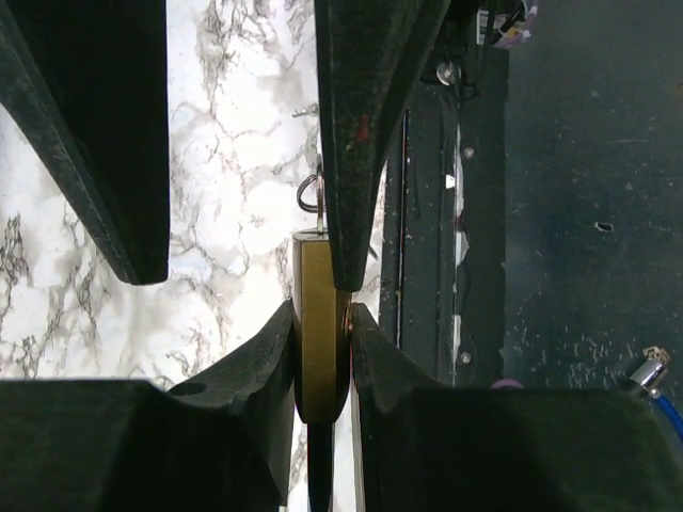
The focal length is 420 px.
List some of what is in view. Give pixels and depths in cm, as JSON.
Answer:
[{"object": "padlock", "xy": [316, 267], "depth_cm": 9.9}]

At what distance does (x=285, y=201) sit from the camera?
459mm

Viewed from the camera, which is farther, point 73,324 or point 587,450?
point 73,324

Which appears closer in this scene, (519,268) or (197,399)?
(197,399)

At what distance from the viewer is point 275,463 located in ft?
0.34

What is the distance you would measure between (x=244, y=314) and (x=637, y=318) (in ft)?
1.57

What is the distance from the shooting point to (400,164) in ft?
1.59

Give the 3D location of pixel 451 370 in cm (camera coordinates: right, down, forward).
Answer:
(12.3, 12.5, 47.6)

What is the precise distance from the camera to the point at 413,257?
0.48 m

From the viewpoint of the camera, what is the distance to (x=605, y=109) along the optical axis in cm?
53.1

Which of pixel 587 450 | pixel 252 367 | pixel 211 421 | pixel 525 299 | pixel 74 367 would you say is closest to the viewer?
pixel 587 450

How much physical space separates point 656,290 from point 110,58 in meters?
0.63

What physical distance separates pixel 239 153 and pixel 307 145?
0.247 ft

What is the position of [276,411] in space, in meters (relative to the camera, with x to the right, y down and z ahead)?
(-0.017, 0.037, 0.104)

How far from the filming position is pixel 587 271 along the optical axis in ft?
1.68

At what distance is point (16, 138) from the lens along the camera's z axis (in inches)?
16.54

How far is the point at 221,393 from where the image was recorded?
7.2cm

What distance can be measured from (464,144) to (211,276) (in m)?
0.33
